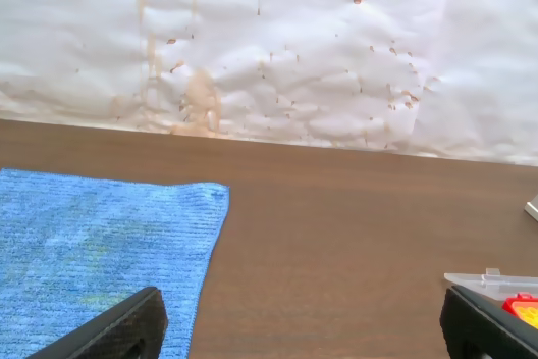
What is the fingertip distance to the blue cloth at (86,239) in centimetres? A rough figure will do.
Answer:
33 centimetres.
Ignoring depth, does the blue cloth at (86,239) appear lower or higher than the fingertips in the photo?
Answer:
Higher.
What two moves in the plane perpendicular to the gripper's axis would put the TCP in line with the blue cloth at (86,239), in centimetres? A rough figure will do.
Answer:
23 centimetres left, 13 centimetres down.
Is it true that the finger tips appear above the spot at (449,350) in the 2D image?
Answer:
Yes.
